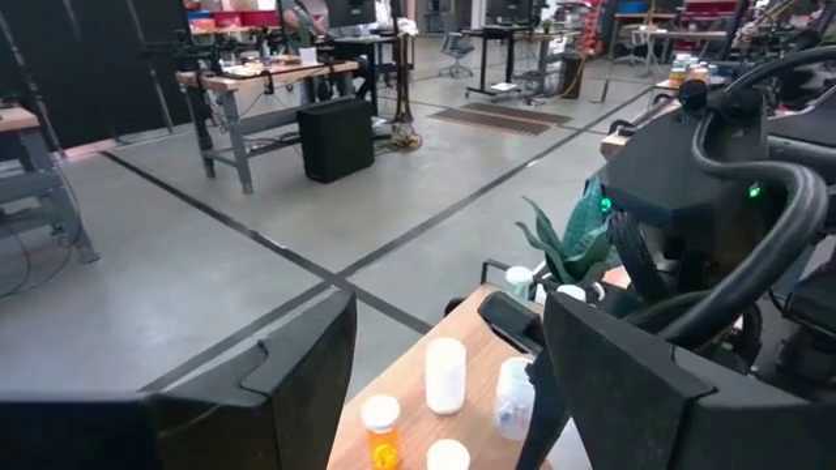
1. Vertical offset of the orange medicine bottle at <382, 406> w.r.t. gripper axis, end-effector frame. Round it.
down by 6 in
2. Checking alignment with the orange medicine bottle at <382, 406>: does the arm go left or right?
left
3. if the hand moves 2.8 in straight ahead, does it still fall short of the orange medicine bottle at <382, 406>
yes
